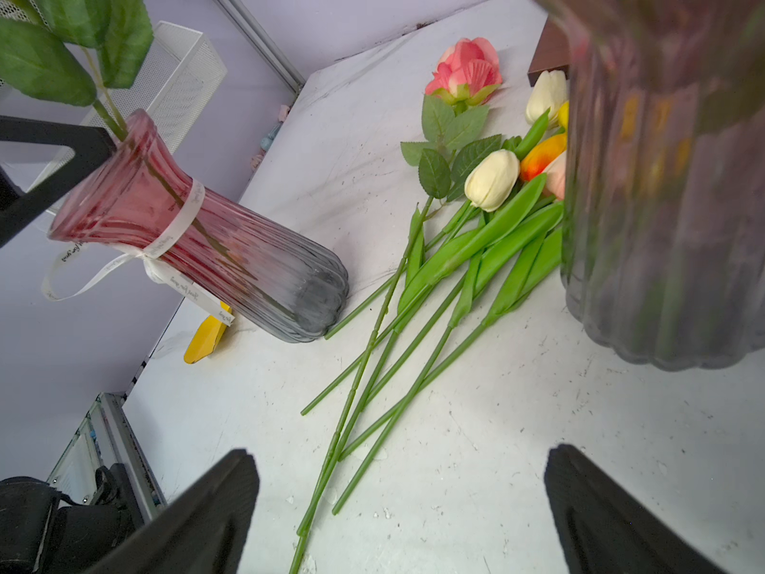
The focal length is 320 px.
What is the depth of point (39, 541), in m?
0.314
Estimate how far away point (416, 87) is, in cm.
45.4
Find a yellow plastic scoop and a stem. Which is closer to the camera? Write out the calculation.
Yellow plastic scoop: at (207, 337), depth ≈ 45.5 cm
Stem: at (417, 383), depth ≈ 25.6 cm
Comparison: 25.6 < 45.5
Closer to the camera: stem
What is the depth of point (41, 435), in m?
0.547
